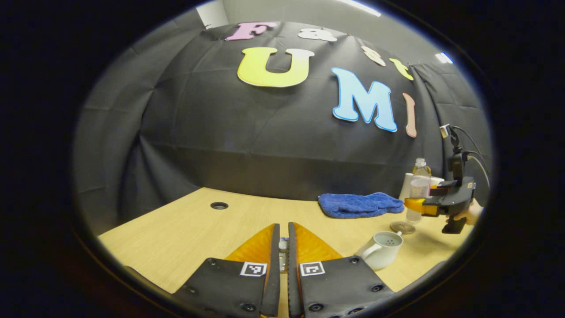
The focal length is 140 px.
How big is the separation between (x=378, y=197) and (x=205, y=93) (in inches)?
37.37

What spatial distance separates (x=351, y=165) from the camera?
552mm

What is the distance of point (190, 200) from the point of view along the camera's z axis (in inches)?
15.49

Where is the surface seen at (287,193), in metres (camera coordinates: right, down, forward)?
(0.022, 0.144, 0.565)

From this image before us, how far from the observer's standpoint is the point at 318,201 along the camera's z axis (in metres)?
0.57

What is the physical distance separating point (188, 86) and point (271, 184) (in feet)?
2.16

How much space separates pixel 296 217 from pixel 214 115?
52.8 centimetres

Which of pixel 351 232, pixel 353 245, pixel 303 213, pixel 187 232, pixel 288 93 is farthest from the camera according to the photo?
pixel 288 93

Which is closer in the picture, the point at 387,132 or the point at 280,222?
the point at 280,222

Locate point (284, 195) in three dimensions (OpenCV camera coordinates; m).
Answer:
(0.007, 0.153, 0.566)

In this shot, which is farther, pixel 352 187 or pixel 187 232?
pixel 352 187

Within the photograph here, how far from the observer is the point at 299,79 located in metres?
0.50

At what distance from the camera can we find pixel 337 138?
537 mm

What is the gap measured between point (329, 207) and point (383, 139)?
0.46 meters

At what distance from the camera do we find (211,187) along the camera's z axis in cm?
55.2

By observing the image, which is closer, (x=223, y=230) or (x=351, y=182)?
(x=223, y=230)

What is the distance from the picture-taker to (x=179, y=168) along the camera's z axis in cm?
51.0

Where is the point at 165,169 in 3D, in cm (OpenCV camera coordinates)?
(-53.8, 3.7, 48.4)

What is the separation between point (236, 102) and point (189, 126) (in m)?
0.24

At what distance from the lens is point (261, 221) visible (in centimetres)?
35.1

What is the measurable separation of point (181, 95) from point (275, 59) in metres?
0.49

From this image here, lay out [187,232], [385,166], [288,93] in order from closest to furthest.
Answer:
[187,232] → [288,93] → [385,166]

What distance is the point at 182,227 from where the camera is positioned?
9.15 inches
